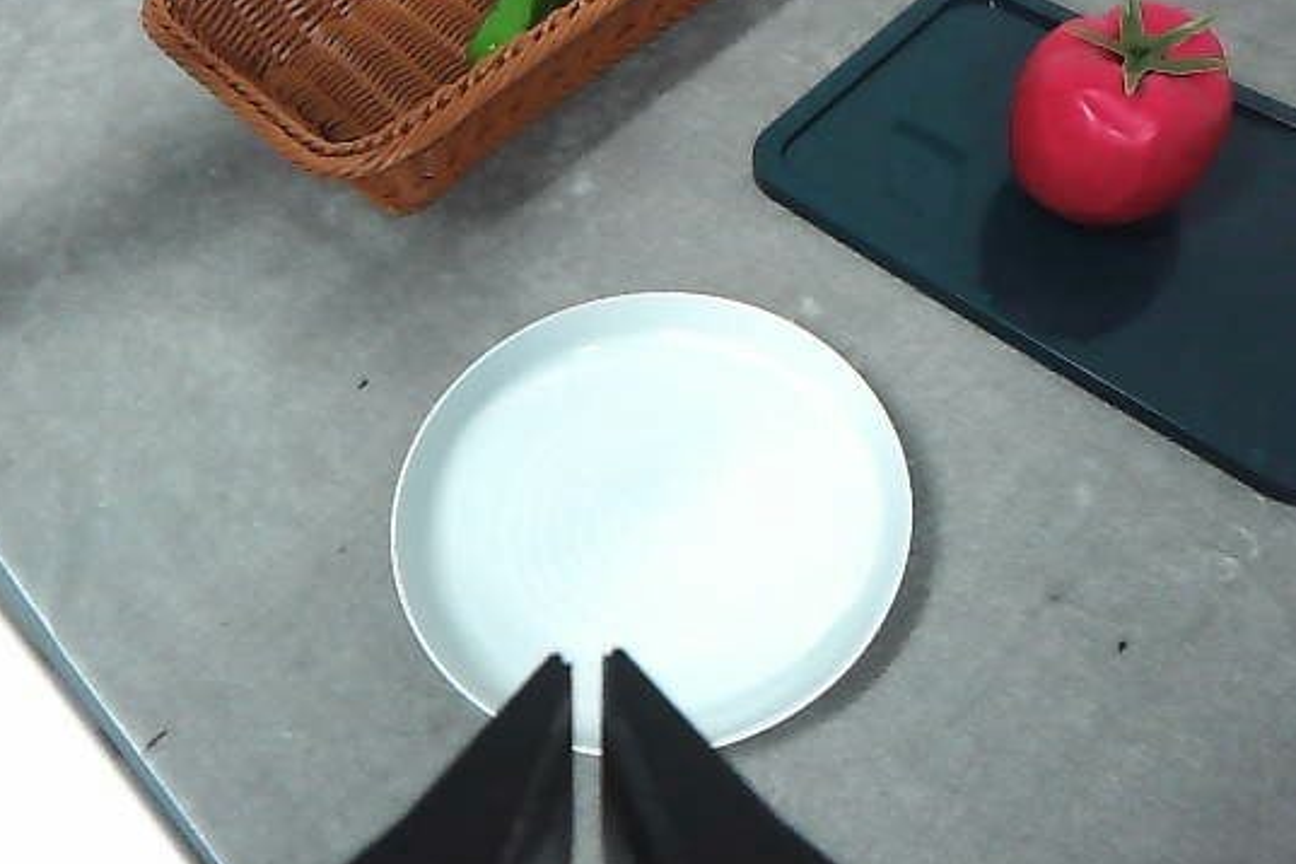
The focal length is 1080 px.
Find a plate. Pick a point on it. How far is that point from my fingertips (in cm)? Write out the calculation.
Where the fingertips would meet: at (590, 687), depth: about 12.3 cm
Plate: at (652, 510), depth: about 40.3 cm
Ahead = object depth - fingertip depth = 40.3 - 12.3 = 28.0 cm
Right of the fingertips: about 2.5 cm
Down from the fingertips: about 0.2 cm
Distance = sqrt(ahead^2 + right^2 + down^2) = sqrt(28.0^2 + 2.5^2 + 0.2^2) = 28.1 cm
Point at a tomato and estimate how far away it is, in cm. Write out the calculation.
Pixel: (1118, 114)
Edge pixels: (1067, 216), (1173, 5)
Size in the image = sqrt((1173 - 1067)^2 + (216 - 5)^2) = 236 px
Actual size: about 8.4 cm
Distance from the camera = focal length * actual size / size in the image = 1080 * 8.4 / 236 = 38.4 cm
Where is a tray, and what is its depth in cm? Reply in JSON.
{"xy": [1215, 334], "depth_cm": 40.1}
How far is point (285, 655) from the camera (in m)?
0.400
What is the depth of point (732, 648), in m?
0.370
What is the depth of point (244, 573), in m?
0.421
